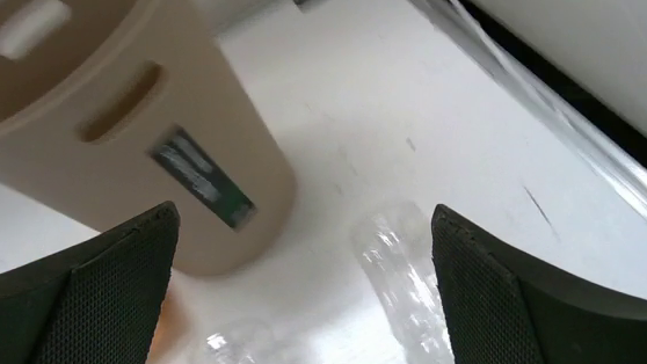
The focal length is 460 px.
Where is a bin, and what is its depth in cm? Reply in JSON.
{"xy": [99, 100], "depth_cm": 23.3}
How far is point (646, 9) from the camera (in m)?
0.337
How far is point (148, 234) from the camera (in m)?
0.124
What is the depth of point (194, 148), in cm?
30.1
